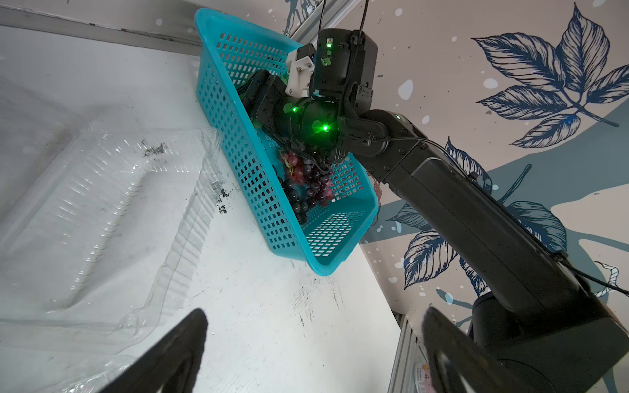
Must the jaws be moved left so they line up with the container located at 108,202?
yes

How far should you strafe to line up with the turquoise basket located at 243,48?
Probably 4.3in to the left.

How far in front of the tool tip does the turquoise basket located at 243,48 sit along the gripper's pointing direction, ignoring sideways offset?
I'd say 13.4in.

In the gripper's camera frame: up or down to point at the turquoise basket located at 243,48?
Up in the wrist-cam view.

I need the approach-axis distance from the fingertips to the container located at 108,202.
I'd say 5.4in.

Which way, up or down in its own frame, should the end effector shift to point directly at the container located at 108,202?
Move down.

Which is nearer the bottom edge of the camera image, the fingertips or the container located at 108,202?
The fingertips are closer to the bottom edge than the container located at 108,202.

